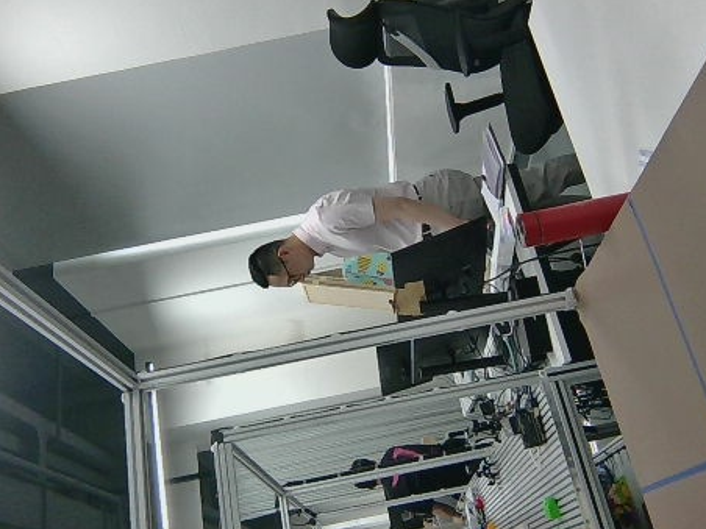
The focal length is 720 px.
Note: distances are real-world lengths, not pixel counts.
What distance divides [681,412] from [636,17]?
648 mm

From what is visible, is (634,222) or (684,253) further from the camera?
(634,222)

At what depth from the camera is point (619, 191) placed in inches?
55.96

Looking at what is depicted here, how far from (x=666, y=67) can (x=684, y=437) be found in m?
0.58

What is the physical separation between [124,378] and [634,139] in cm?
103.8

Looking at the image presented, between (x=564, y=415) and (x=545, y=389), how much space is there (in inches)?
3.44

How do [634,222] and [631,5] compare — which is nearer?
[634,222]

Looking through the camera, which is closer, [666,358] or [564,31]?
[666,358]

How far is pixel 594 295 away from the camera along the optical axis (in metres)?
1.37

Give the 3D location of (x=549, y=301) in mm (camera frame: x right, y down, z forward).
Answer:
(398, 76, 1467)

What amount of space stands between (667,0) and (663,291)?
0.44 m

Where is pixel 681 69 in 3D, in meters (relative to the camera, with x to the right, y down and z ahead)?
(0.496, -0.295, 1.090)

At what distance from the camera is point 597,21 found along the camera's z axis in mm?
1364

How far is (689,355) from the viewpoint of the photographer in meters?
1.02

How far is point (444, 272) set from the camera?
7.648 ft

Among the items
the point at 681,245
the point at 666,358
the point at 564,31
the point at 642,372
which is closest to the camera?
the point at 681,245

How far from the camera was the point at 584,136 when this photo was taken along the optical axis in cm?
154.9

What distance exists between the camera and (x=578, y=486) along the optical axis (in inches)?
74.76

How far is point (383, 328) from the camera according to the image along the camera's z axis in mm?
1447

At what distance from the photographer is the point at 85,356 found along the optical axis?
120.9 centimetres

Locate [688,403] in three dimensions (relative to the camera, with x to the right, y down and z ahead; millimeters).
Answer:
(493, 205, 1062)

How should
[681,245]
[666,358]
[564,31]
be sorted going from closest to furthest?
[681,245] → [666,358] → [564,31]

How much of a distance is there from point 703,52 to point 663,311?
37.8cm
